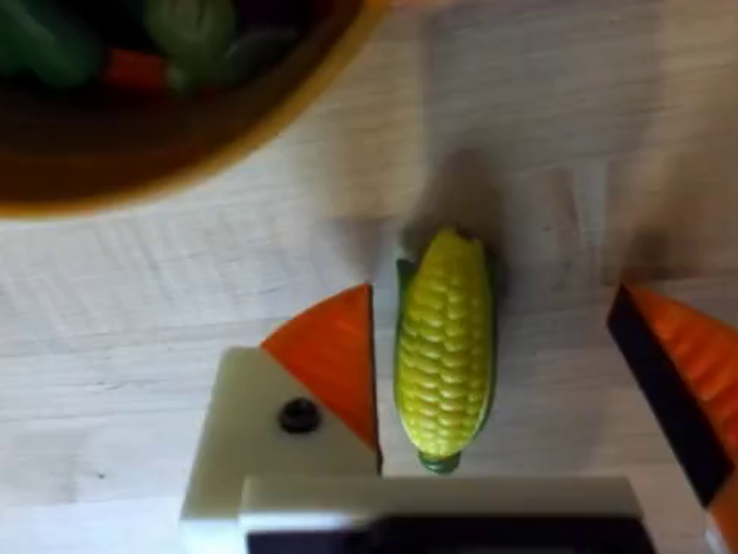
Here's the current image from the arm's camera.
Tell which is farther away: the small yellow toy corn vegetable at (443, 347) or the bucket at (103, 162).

the small yellow toy corn vegetable

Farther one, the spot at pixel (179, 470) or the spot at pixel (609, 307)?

the spot at pixel (179, 470)

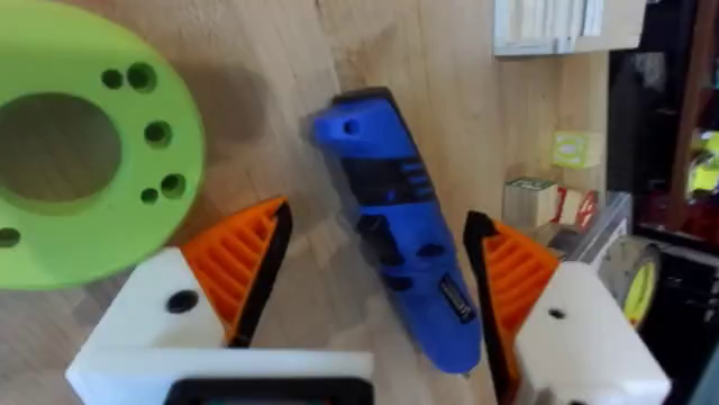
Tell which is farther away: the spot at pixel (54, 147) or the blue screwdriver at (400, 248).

the blue screwdriver at (400, 248)

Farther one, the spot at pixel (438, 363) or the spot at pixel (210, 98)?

the spot at pixel (438, 363)

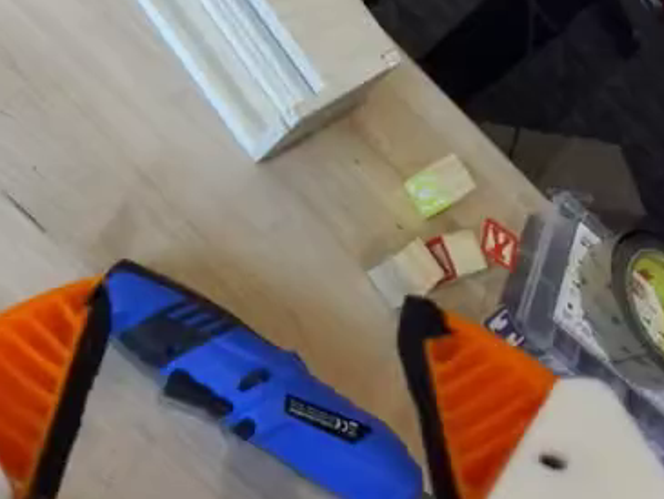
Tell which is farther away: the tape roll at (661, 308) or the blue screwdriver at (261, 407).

the tape roll

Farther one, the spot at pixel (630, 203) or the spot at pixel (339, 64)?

the spot at pixel (630, 203)

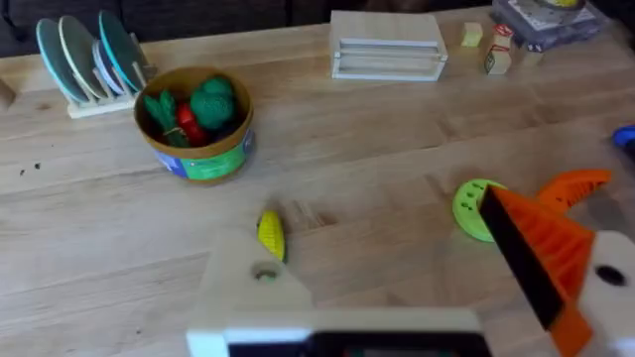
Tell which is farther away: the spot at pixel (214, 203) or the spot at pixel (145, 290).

the spot at pixel (214, 203)

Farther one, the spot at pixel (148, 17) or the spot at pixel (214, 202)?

the spot at pixel (148, 17)

